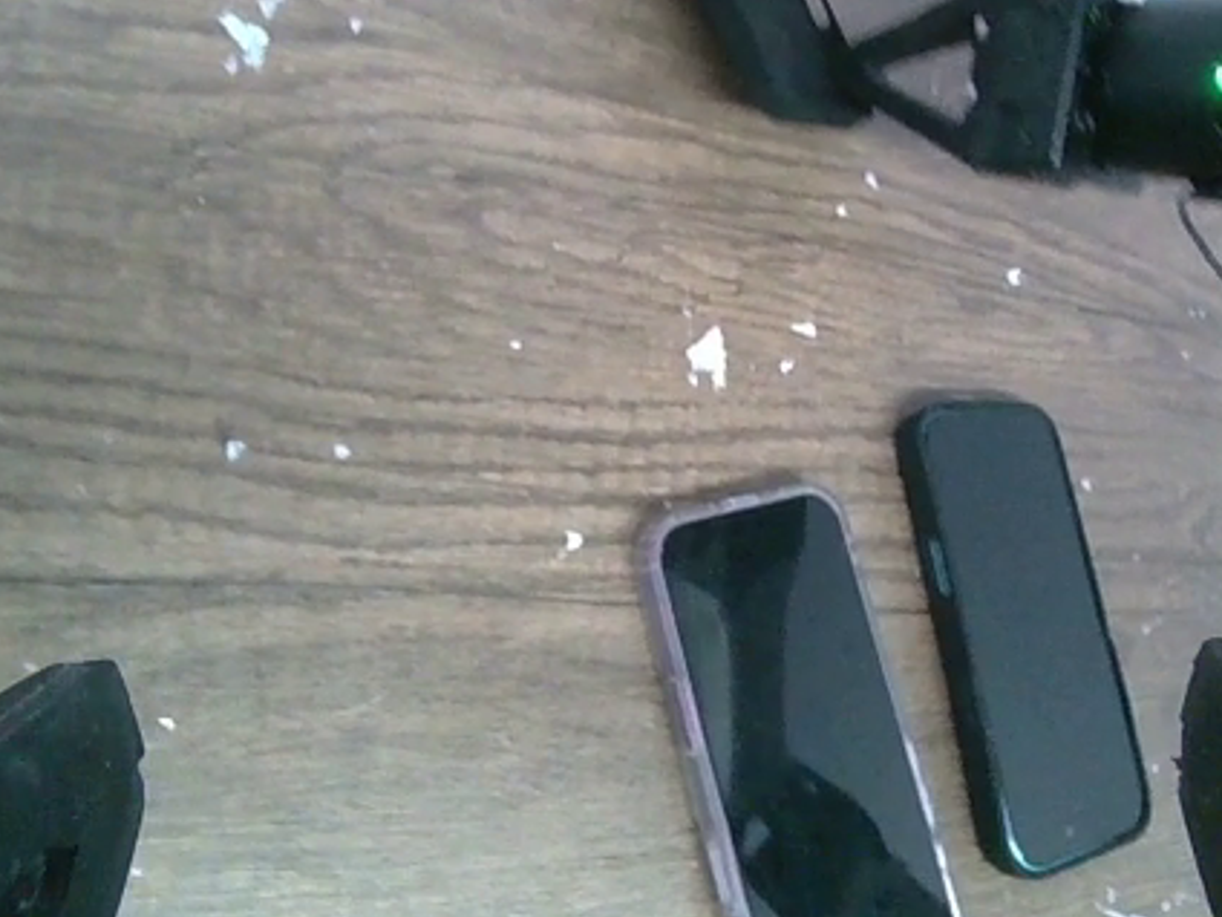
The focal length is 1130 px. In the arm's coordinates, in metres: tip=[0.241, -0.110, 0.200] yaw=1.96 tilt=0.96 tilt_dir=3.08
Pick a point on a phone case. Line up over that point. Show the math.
Phone case: pixel (707, 805)
Spot straight below the gripper: (200, 760)
Offset right in the picture ~ 0.129 m
Offset up in the picture ~ -0.011 m
Picture right, in the arm's axes = (cos(yaw), sin(yaw)) = (cos(1.96), sin(1.96)) = (-0.379, 0.925)
Picture up, in the arm's axes = (-sin(yaw), cos(yaw)) = (-0.925, -0.379)
Move = offset right * picture right + offset up * picture up = 0.129 * (-0.379, 0.925) + (-0.011) * (-0.925, -0.379) = (-0.039, 0.123) m
Target = tip + move = (0.241, -0.110) + (-0.039, 0.123) = (0.202, 0.013) m
Distance to move = sqrt((-0.039)**2 + 0.123**2) = 0.129 m
Lined up before the move (within 0.02 m)? 0.129 >= 0.02, so no
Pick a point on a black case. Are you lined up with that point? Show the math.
Black case: pixel (1111, 777)
Spot straight below the gripper: (200, 760)
Offset right in the picture ~ 0.291 m
Offset up in the picture ~ -0.005 m
Picture right, in the arm's axes = (cos(yaw), sin(yaw)) = (cos(1.96), sin(1.96)) = (-0.379, 0.925)
Picture up, in the arm's axes = (-sin(yaw), cos(yaw)) = (-0.925, -0.379)
Move = offset right * picture right + offset up * picture up = 0.291 * (-0.379, 0.925) + (-0.005) * (-0.925, -0.379) = (-0.106, 0.271) m
Target = tip + move = (0.241, -0.110) + (-0.106, 0.271) = (0.135, 0.161) m
Distance to move = sqrt((-0.106)**2 + 0.271**2) = 0.291 m
Lined up (within 0.02 m)? 0.291 >= 0.02, so no
